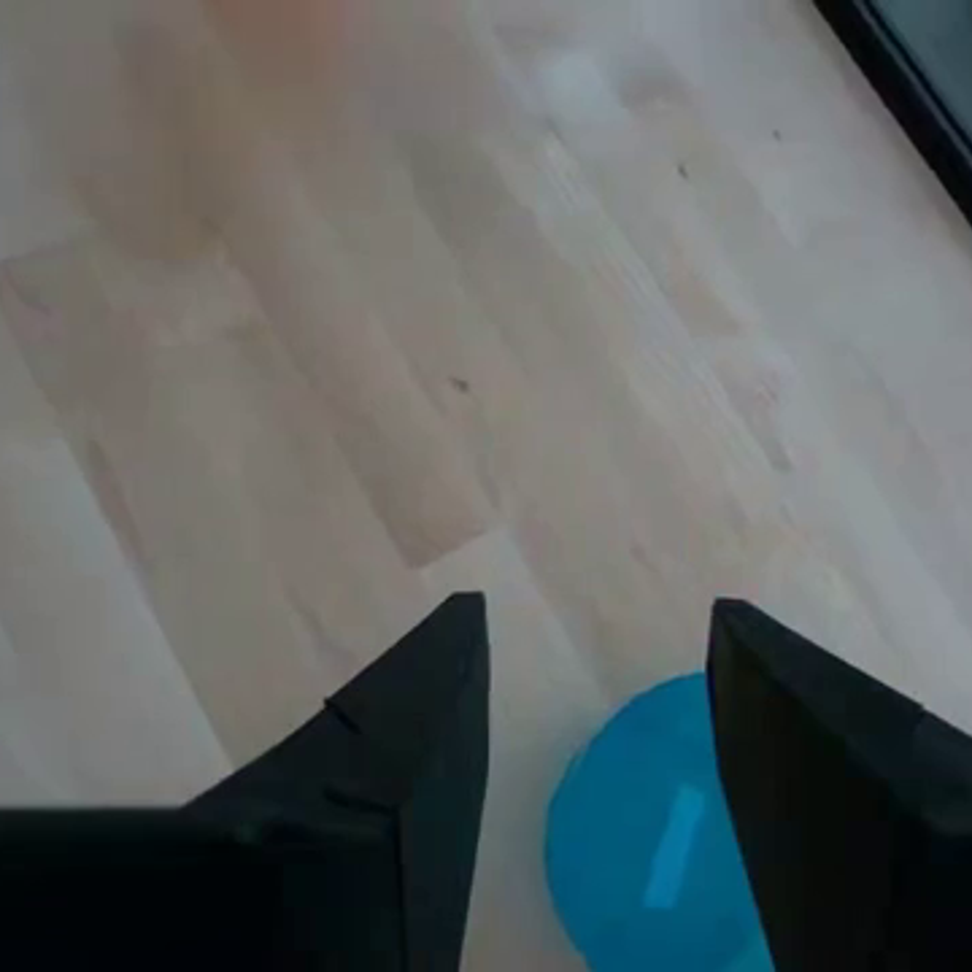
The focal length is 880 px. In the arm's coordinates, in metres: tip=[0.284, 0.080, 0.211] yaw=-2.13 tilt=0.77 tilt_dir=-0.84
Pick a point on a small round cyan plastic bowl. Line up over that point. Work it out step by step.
Small round cyan plastic bowl: pixel (649, 843)
Spot straight below the gripper: (374, 763)
Offset right in the picture ~ 0.104 m
Offset up in the picture ~ -0.026 m
Picture right, in the arm's axes = (cos(yaw), sin(yaw)) = (cos(-2.13), sin(-2.13)) = (-0.531, -0.848)
Picture up, in the arm's axes = (-sin(yaw), cos(yaw)) = (0.848, -0.531)
Move = offset right * picture right + offset up * picture up = 0.104 * (-0.531, -0.848) + (-0.026) * (0.848, -0.531) = (-0.077, -0.074) m
Goal = tip + move = (0.284, 0.080) + (-0.077, -0.074) = (0.207, 0.006) m
Distance to move = sqrt((-0.077)**2 + (-0.074)**2) = 0.107 m
Already lined up (within 0.02 m)? 0.107 >= 0.02, so no
